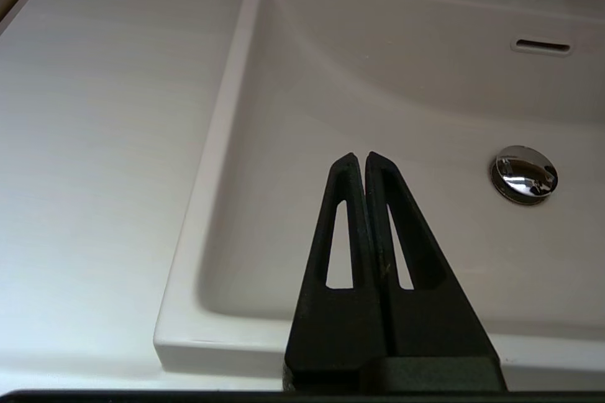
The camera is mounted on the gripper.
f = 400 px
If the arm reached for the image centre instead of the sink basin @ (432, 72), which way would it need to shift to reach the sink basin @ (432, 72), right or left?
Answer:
Right
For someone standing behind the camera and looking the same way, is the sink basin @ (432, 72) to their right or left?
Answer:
Right
